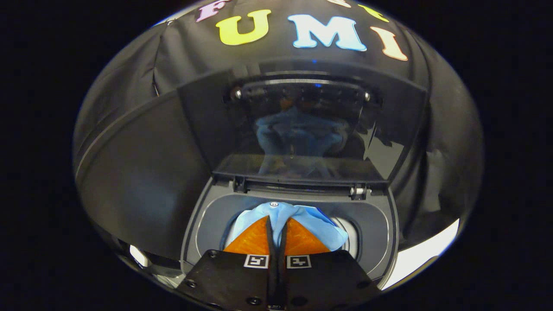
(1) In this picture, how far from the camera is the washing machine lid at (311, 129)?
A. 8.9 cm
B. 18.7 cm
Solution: B
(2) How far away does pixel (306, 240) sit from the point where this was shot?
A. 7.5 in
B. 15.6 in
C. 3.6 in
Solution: C
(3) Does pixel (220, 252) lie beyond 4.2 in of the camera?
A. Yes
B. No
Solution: B
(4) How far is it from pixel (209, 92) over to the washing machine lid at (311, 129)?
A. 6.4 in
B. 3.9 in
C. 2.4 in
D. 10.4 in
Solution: A
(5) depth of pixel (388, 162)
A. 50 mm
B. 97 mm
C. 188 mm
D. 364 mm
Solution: C
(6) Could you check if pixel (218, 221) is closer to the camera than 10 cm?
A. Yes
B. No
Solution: B
